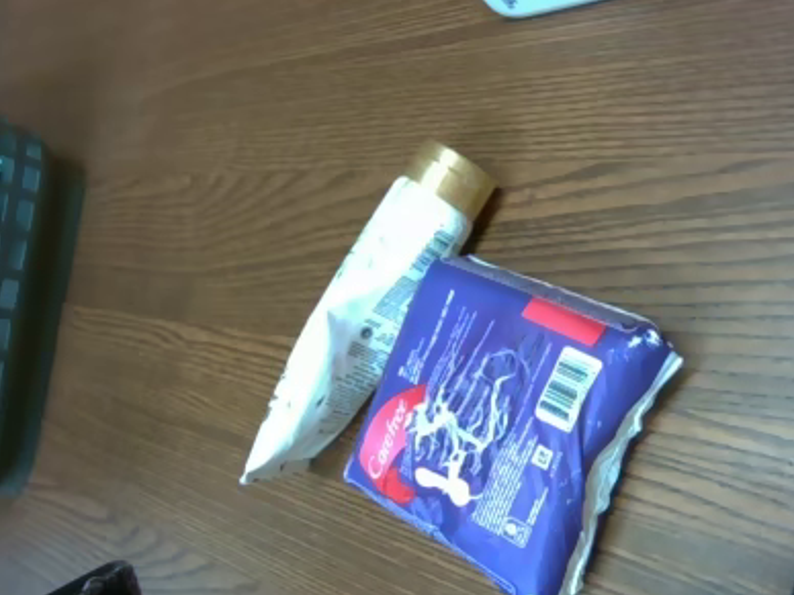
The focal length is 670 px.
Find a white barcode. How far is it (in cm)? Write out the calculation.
Pixel: (578, 369)
Edges: (550, 424), (583, 354)
Size in pixels = √((583 − 550)² + (424 − 354)²) = 77 px
True size ≈ 3.3 cm
Depth = focal length × true size ÷ size in pixels = 670 × 3.3 ÷ 77 = 28.7 cm
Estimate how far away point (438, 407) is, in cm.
29.6
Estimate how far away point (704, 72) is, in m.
0.328
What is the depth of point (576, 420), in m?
0.276
